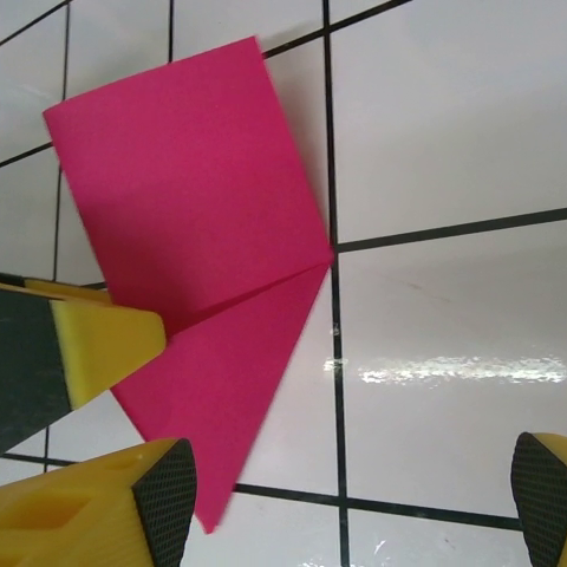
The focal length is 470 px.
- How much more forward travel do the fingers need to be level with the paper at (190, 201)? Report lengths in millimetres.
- 114 mm
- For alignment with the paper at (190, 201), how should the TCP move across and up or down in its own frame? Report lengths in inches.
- 2.5 in to the left and 0.8 in up
